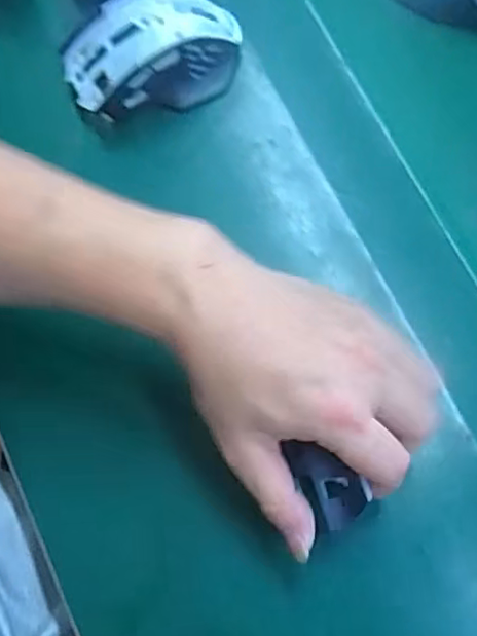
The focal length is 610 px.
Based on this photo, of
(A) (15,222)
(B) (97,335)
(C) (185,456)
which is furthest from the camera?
(B) (97,335)

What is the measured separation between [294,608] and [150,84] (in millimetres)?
338

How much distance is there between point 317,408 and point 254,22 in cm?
32.2

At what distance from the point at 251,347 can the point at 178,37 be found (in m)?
0.246

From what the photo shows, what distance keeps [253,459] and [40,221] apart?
0.143 metres

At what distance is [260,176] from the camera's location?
1.394 feet

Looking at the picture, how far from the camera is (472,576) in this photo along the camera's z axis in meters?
0.310

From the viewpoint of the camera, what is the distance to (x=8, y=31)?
0.494 meters

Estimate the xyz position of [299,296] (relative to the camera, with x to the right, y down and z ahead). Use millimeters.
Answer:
(29, -8, 295)

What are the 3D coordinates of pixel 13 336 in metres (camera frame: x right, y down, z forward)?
(-0.138, 0.016, 0.399)

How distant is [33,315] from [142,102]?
15.8 cm

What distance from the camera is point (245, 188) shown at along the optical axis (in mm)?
422

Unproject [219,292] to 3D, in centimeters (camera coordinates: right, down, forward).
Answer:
(-0.8, -0.9, 28.6)

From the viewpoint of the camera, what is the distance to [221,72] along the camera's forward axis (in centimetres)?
45.1

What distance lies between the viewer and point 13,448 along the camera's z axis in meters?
0.378

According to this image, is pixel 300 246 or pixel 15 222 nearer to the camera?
pixel 15 222

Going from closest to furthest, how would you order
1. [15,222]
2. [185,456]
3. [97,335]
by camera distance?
[15,222]
[185,456]
[97,335]

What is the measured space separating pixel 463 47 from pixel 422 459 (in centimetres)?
96.8

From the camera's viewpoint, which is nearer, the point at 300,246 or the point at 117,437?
the point at 117,437

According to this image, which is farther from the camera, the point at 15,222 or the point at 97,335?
the point at 97,335

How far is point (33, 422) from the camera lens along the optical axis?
1.252 ft

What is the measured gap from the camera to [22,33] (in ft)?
1.600

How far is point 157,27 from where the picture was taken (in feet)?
1.428
